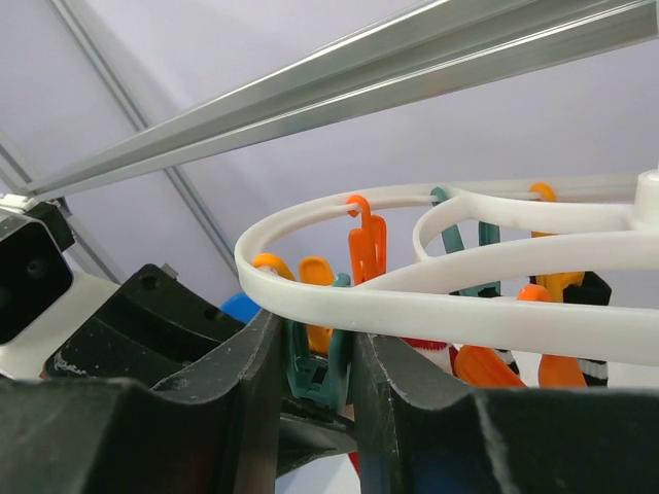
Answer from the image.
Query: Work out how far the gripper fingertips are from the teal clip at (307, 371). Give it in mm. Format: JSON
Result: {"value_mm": 24}
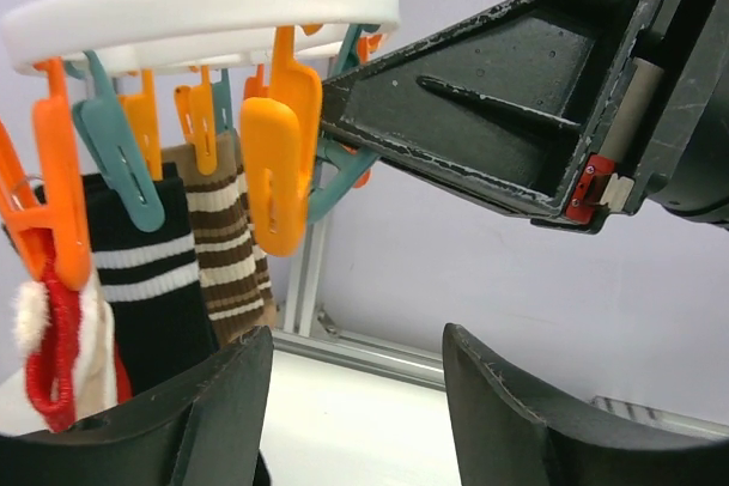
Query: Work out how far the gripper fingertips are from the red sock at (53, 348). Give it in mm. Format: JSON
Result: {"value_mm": 99}
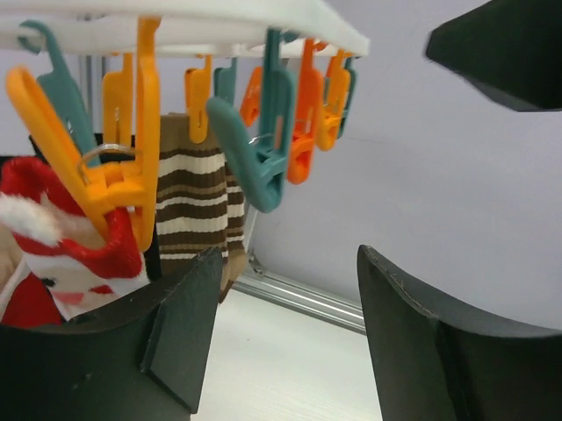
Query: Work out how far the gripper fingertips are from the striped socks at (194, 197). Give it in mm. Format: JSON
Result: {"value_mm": 183}
